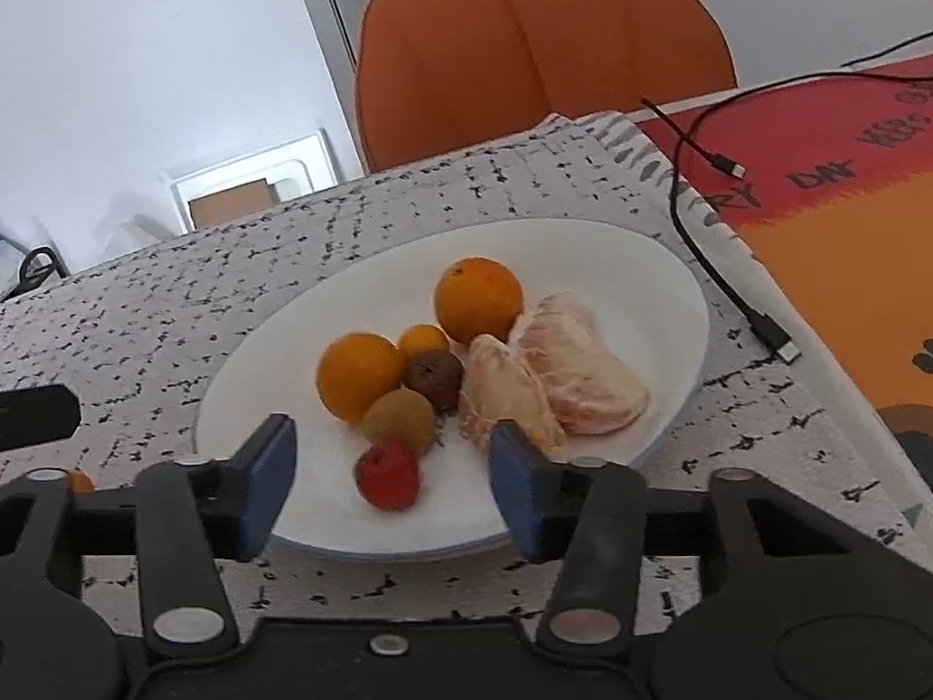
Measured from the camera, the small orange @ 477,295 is 291 millimetres away.
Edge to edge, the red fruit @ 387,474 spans 23 millimetres.
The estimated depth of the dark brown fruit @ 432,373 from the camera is 265 millimetres.
